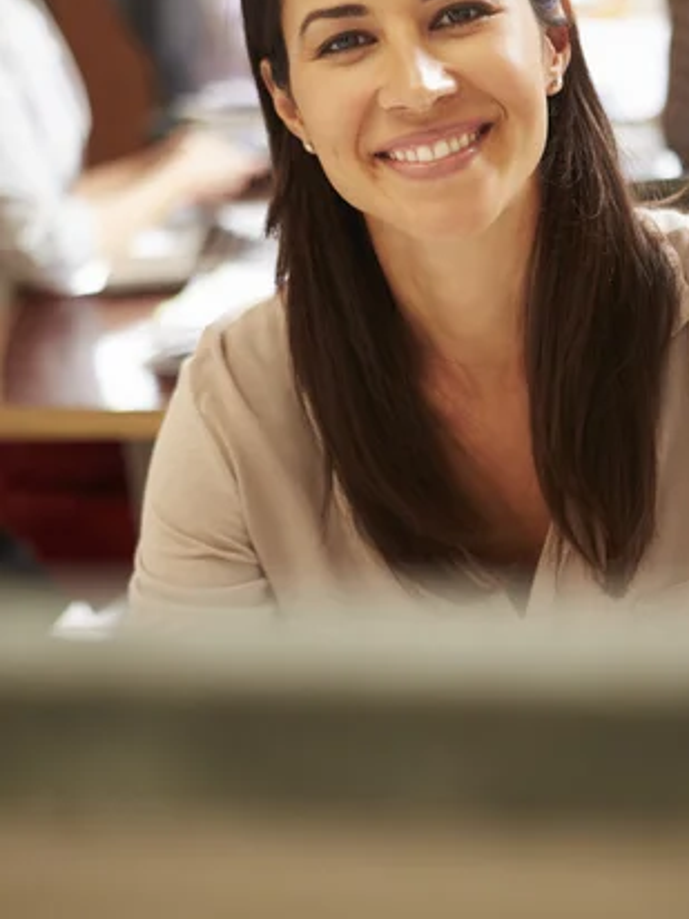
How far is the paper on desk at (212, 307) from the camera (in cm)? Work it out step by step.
Edge pixels: (149, 357), (276, 250)
True size ≈ 11.0 cm
Apparent size = √((276 - 149)² + (357 - 250)²) = 166 px
Focal length ≈ 4020 px
Depth = focal length · true size / apparent size = 4020 · 11.0 / 166 = 266.4 cm
